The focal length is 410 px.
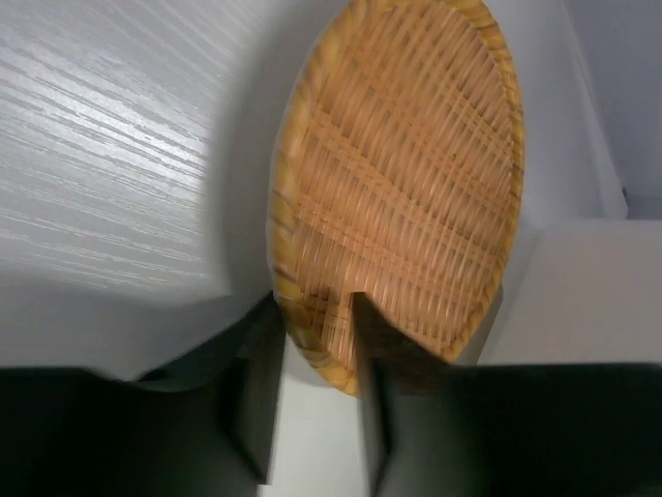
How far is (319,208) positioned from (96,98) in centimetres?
6.7

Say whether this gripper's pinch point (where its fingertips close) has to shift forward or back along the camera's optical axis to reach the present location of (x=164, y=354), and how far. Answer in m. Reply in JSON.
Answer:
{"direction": "back", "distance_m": 0.027}

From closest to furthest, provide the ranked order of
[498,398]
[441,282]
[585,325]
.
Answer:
[498,398], [441,282], [585,325]

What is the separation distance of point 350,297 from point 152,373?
0.085 metres

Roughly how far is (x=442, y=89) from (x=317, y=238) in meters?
0.087

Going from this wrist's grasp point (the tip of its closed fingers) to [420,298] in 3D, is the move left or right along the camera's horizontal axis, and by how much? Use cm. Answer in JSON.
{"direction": "right", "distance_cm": 4.5}

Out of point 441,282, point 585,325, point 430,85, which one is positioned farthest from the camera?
point 585,325

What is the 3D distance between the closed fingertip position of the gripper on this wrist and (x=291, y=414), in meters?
0.054

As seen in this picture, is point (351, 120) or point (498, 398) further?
point (351, 120)

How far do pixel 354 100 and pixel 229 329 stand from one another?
0.083 m

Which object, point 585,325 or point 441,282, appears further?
point 585,325

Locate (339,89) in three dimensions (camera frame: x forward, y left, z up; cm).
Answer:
(12.7, -0.2, 5.2)

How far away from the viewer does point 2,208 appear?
0.291ft

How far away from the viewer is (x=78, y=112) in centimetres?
9.5

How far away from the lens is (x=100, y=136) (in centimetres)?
9.9

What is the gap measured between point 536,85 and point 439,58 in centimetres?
14.7

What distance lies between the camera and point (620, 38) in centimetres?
31.5

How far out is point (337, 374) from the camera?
5.63 inches

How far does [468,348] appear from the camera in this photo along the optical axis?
249 mm

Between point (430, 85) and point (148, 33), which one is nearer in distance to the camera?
point (148, 33)

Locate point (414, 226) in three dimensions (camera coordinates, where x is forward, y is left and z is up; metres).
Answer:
(0.173, -0.034, 0.012)

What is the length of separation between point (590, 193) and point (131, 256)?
0.432m

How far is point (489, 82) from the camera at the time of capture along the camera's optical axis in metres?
0.186

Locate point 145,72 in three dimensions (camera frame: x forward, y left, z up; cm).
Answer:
(10.4, 4.9, 4.7)

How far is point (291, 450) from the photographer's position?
17.0 cm

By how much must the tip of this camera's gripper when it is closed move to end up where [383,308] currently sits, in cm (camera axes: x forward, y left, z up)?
(1.7, -2.6, -0.6)

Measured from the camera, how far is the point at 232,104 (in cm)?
12.2
